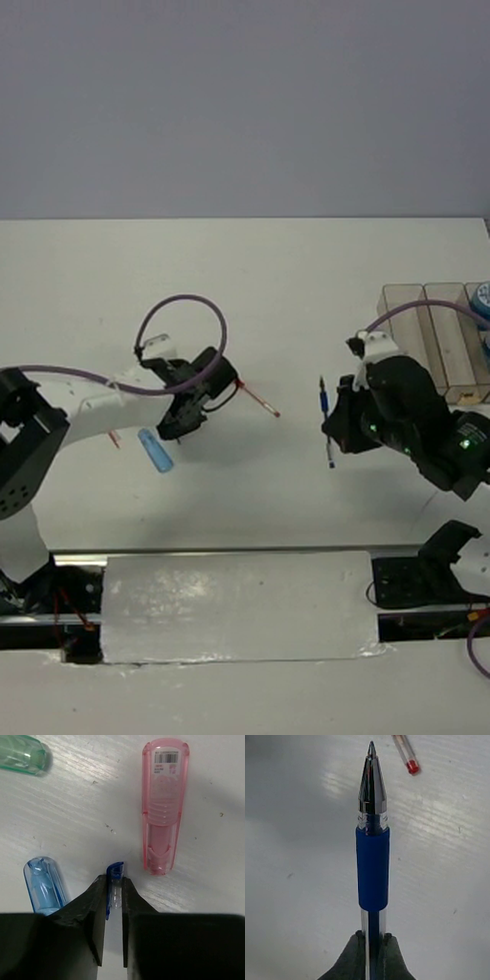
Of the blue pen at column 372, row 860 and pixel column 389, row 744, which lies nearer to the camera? The blue pen at column 372, row 860 is the nearer one.
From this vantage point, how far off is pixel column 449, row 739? About 287 mm from the camera.
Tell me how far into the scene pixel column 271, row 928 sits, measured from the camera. The camera is 337 mm from pixel column 271, row 928.
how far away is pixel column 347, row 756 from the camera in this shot Close to 316 mm.
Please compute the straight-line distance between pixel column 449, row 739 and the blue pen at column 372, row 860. Roughly 198 mm.
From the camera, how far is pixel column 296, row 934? Pixel column 296, row 934 sits about 328 mm away.
